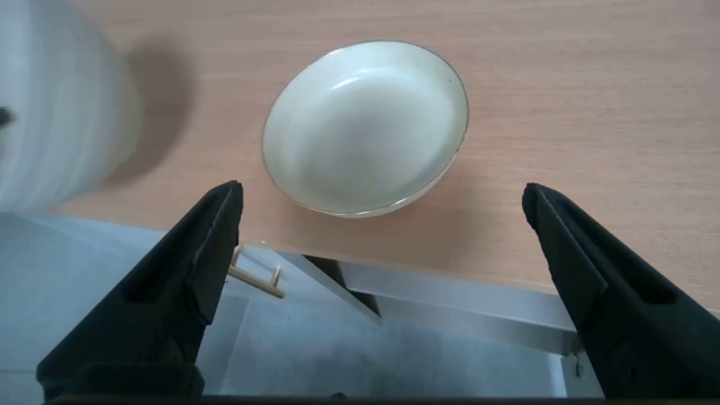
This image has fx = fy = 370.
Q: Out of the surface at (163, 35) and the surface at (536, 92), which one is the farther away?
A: surface at (163, 35)
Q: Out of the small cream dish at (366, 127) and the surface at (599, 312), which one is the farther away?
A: small cream dish at (366, 127)
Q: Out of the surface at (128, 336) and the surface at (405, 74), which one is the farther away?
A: surface at (405, 74)
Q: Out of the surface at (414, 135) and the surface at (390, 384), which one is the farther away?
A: surface at (390, 384)
